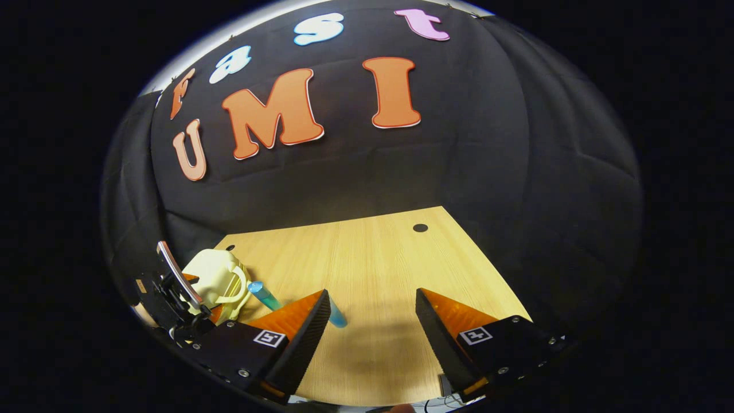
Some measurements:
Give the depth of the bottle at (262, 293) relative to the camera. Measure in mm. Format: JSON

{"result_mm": 291}

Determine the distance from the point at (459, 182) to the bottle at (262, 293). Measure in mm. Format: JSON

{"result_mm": 731}

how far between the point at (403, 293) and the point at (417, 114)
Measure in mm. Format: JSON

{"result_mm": 578}

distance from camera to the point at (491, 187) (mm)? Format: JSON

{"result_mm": 608}

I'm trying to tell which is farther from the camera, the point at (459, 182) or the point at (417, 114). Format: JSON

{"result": "point at (459, 182)"}

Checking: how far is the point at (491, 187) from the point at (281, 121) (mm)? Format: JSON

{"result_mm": 809}

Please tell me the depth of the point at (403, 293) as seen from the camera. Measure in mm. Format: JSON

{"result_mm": 380}

